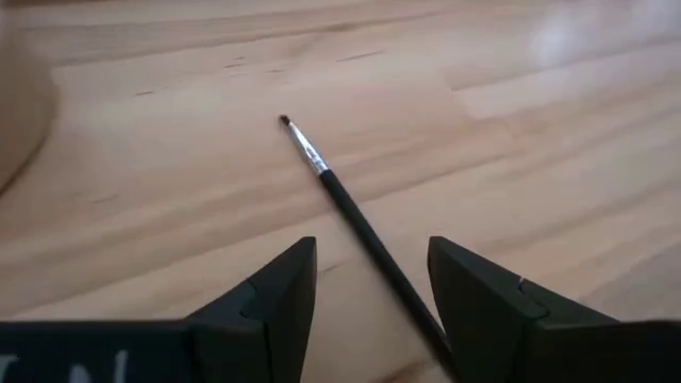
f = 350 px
| point x=93, y=100 / point x=126, y=146 distance (centimetres) | 3 |
| estimated depth of point x=93, y=100 (centimetres) | 15 |
| camera depth of point x=126, y=146 (centimetres) | 14 |
| farther target (point x=478, y=176, point x=426, y=359) | point x=478, y=176 |
| depth of point x=488, y=207 (centimetres) | 15 |
| Euclidean distance point x=478, y=176 to point x=488, y=207 (centimetres) | 2 |
